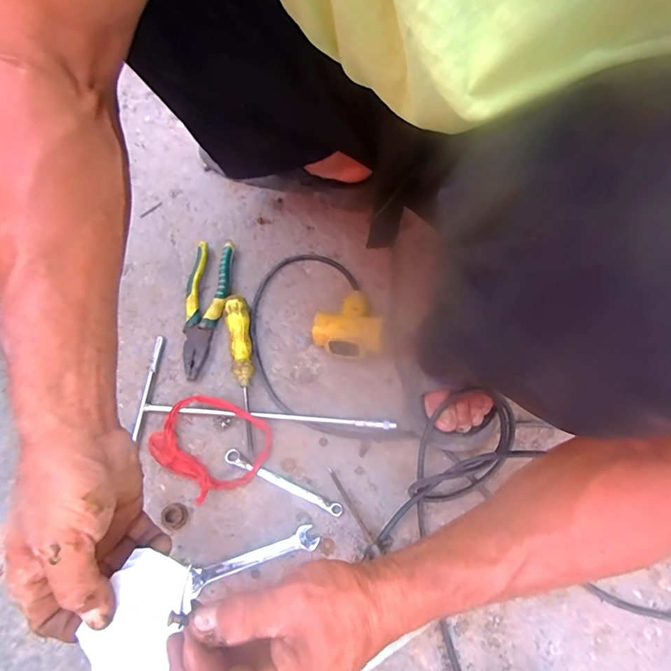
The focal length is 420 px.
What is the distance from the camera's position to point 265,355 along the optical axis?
0.517 m

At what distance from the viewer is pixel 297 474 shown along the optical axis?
461 mm

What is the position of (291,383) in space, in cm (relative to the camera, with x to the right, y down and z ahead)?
(-5.3, 5.9, 50.7)

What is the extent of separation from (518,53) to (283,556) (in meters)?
0.443

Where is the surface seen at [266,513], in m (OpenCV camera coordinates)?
(-0.073, 0.190, 0.443)

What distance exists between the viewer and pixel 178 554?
1.351ft

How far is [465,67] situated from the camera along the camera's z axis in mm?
191

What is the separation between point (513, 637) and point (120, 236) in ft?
1.658

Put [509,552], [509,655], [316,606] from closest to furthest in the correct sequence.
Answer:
[316,606] < [509,552] < [509,655]

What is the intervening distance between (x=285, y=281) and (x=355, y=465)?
0.849 ft

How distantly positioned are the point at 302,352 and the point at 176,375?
0.504 ft

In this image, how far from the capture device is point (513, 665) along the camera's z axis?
39.4cm

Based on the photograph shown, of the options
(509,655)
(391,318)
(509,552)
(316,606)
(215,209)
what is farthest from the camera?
(215,209)

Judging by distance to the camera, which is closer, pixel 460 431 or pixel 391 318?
pixel 460 431

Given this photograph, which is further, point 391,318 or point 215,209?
point 215,209

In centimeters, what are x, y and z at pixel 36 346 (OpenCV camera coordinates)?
(-18.4, 0.7, 25.7)

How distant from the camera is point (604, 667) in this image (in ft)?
1.299

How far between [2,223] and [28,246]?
2.1 centimetres

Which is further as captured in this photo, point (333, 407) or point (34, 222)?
point (333, 407)

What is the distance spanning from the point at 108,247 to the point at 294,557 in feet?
1.108

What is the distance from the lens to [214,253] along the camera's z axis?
0.584 meters

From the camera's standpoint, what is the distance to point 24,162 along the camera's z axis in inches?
9.84

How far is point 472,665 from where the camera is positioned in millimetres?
394
